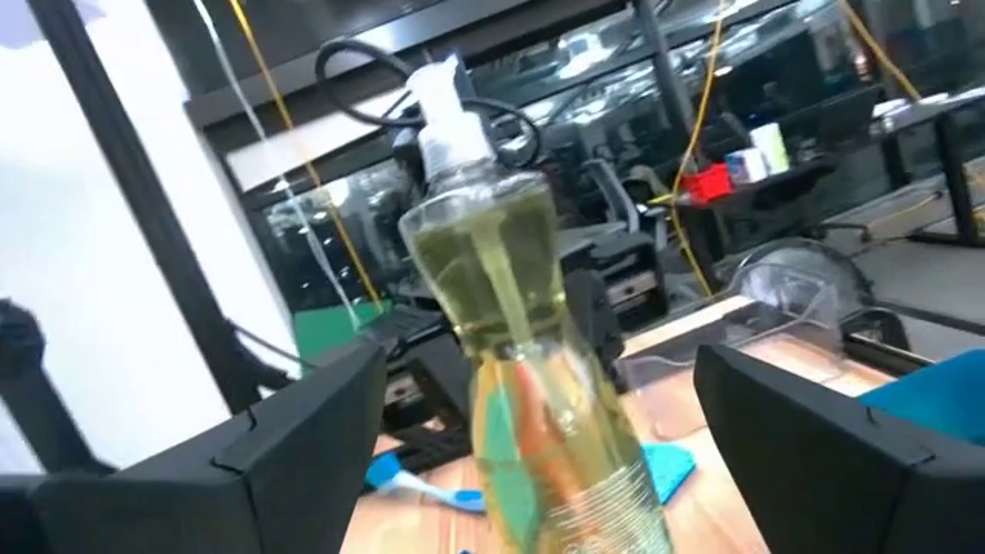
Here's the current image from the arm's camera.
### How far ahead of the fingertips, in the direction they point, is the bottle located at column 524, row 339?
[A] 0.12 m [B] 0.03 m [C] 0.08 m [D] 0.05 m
[C] 0.08 m

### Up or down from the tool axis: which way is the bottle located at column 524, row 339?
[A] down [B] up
[A] down

